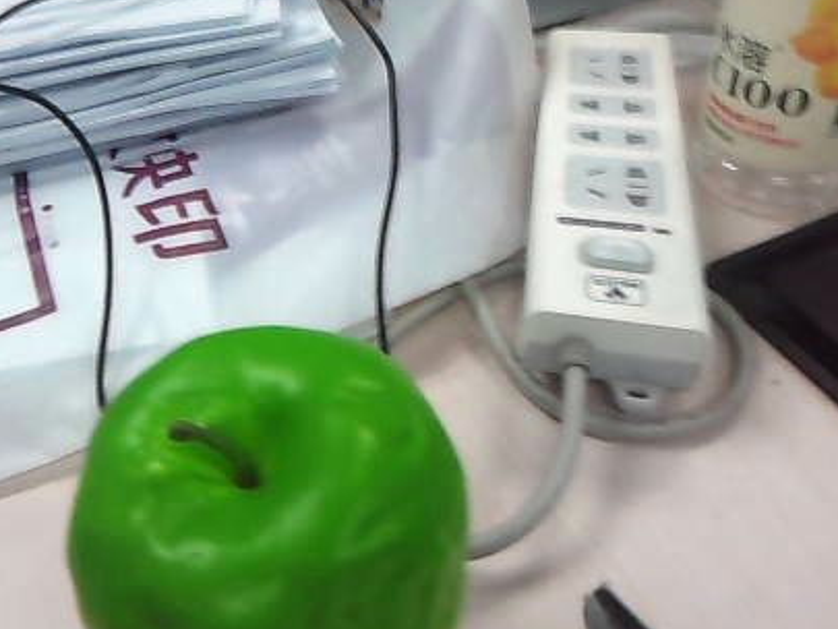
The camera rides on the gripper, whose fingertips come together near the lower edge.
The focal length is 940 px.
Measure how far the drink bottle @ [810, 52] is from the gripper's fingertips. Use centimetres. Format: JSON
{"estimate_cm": 32.4}

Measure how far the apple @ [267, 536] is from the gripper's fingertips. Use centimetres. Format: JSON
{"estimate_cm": 6.6}

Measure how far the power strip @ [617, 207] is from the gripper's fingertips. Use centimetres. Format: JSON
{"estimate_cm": 27.4}

